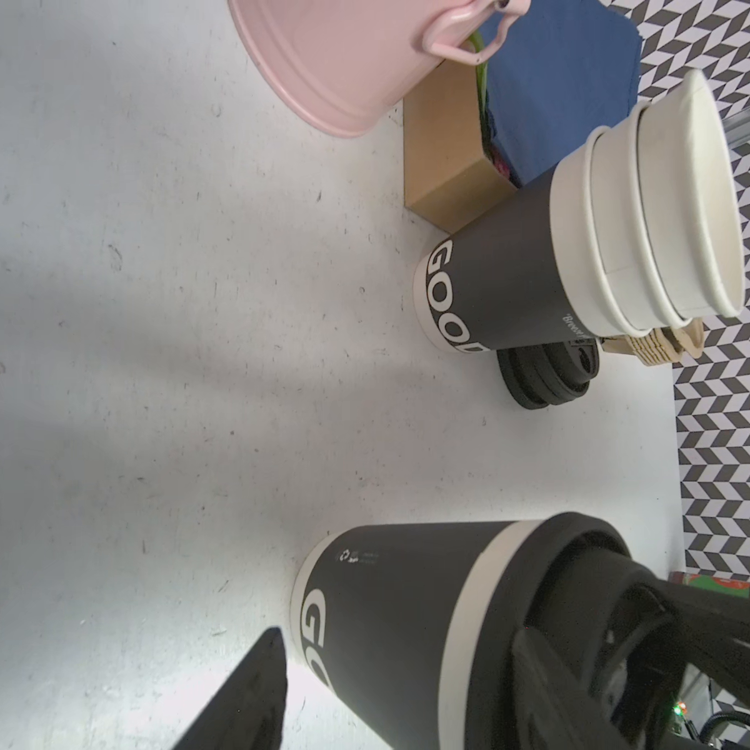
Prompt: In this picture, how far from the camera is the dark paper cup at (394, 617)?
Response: About 12.7 centimeters

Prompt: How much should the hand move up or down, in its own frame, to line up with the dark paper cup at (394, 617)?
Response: 2.4 centimeters down

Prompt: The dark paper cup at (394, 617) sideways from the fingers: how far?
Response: 0.4 centimeters to the right

